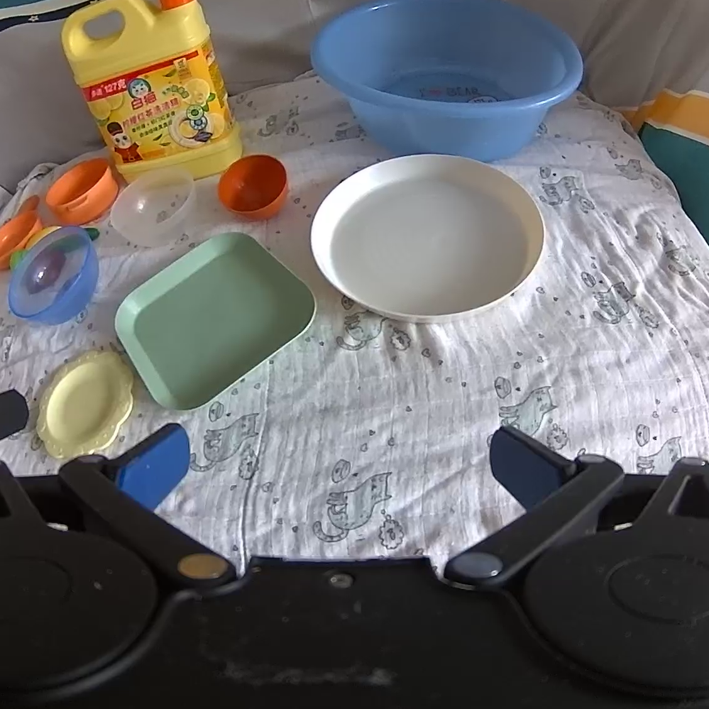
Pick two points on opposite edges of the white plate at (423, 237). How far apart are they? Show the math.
Actual span ≈ 19.1 cm
Edge pixels: (311, 238), (544, 238)
Apparent span = 544 − 311 = 233 px
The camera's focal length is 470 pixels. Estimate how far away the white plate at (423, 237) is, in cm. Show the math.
Distance = focal length × actual span ÷ apparent span = 470 × 19.1 ÷ 233 = 38.5 cm
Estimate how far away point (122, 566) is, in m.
0.052
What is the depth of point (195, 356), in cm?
34.4
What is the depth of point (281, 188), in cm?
41.4
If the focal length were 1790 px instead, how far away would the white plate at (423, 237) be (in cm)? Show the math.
Distance = focal length × actual span ÷ apparent span = 1790 × 19.1 ÷ 233 = 146.7 cm
